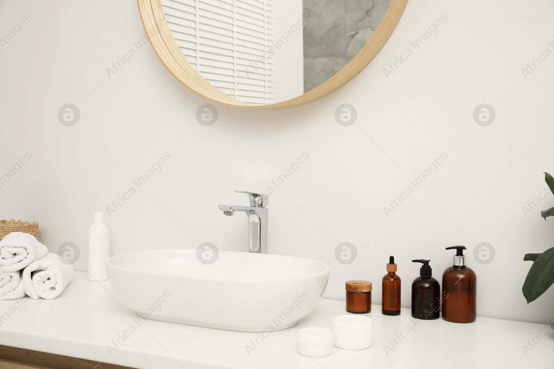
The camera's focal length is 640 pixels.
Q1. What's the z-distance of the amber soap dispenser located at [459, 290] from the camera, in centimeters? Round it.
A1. 147 centimeters.

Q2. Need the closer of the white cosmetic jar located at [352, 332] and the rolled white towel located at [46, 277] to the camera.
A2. The white cosmetic jar.

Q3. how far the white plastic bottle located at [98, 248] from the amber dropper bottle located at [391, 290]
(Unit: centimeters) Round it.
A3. 91 centimeters.

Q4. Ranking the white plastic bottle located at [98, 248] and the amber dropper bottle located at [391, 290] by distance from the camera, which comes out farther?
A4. The white plastic bottle.

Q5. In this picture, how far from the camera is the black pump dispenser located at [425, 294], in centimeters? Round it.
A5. 149 centimeters.

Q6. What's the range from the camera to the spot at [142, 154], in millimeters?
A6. 1946 millimeters.

